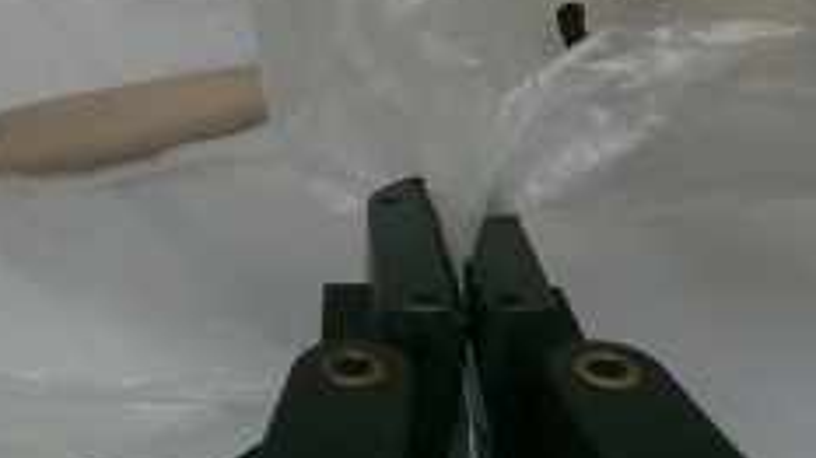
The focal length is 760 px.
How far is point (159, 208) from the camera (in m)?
0.220
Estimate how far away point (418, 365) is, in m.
0.079
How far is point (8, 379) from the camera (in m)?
0.196
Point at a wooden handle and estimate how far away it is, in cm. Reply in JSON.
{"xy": [96, 127], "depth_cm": 21.7}
